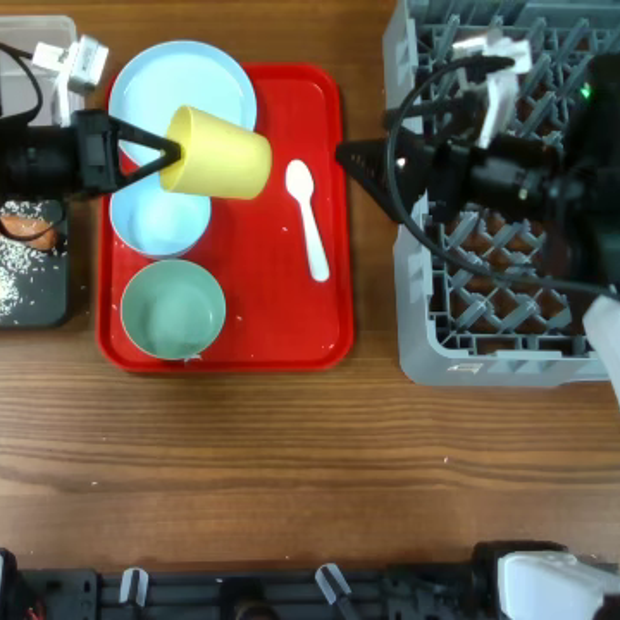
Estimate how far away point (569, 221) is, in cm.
52.5
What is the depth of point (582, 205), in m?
0.531
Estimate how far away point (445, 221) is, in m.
0.592
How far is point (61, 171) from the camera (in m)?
0.655
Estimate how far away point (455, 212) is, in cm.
59.9
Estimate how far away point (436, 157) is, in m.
0.572
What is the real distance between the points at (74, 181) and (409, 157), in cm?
27.7
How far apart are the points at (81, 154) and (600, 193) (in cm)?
38.4
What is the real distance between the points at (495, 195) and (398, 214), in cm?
7.3
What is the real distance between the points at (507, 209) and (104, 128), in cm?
32.2
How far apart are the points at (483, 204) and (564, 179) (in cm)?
6.1
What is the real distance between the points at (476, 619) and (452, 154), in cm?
43.6
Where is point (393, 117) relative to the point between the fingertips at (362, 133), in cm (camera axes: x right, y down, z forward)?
3.3, -2.0, 2.9
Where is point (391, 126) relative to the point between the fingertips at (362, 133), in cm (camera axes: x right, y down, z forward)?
3.2, -1.4, 3.4
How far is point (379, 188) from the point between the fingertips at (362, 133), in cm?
7.5
